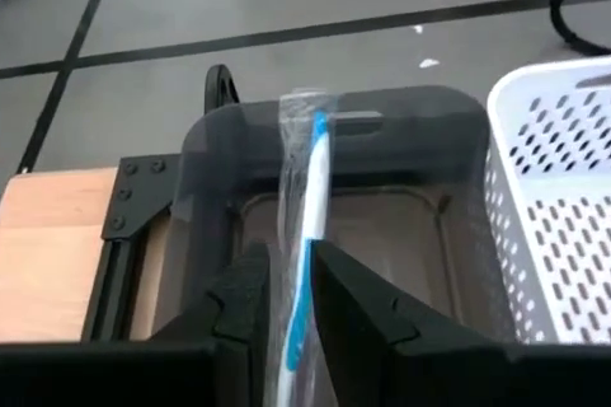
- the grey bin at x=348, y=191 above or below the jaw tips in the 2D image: above
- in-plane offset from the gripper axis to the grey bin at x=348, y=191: right 0.05 metres, then down 0.04 metres
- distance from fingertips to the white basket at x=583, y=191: 0.21 metres
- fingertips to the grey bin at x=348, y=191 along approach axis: 0.14 metres
